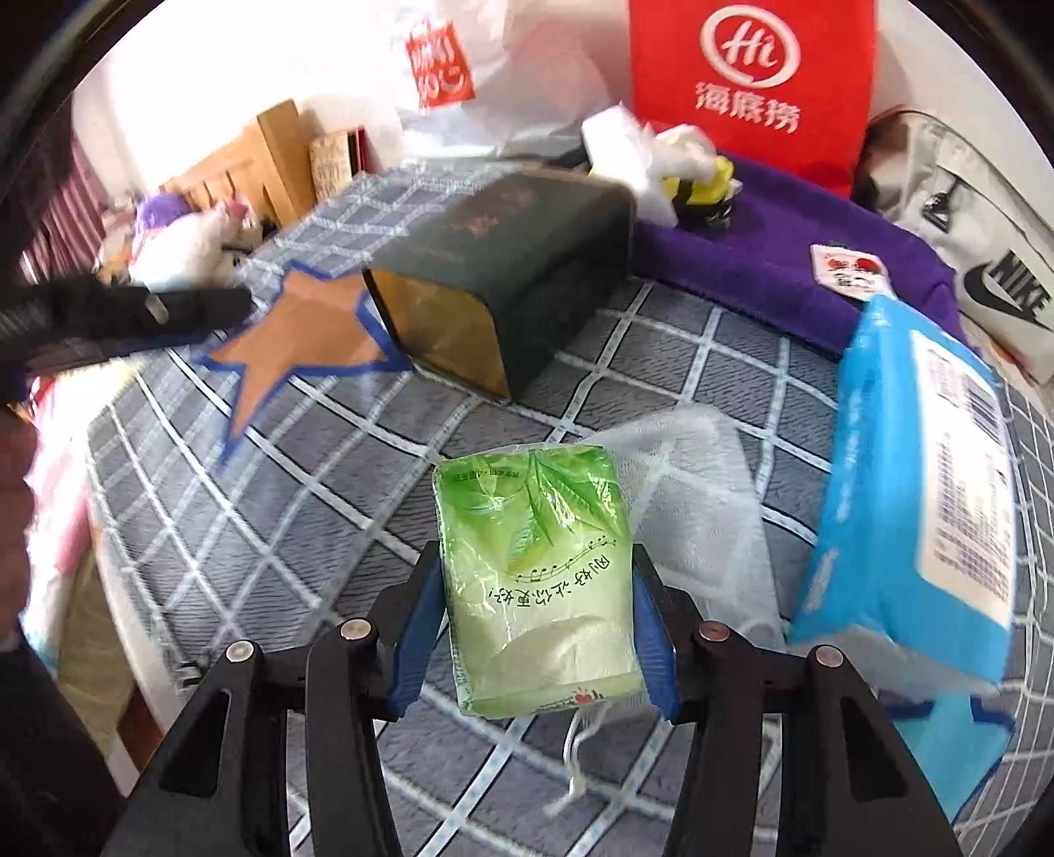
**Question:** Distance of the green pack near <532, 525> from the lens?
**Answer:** 108 mm

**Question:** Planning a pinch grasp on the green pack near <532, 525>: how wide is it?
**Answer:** 49 mm

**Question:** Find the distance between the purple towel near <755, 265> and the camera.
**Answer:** 171 mm

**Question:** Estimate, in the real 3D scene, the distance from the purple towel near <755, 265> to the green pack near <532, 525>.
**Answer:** 173 mm

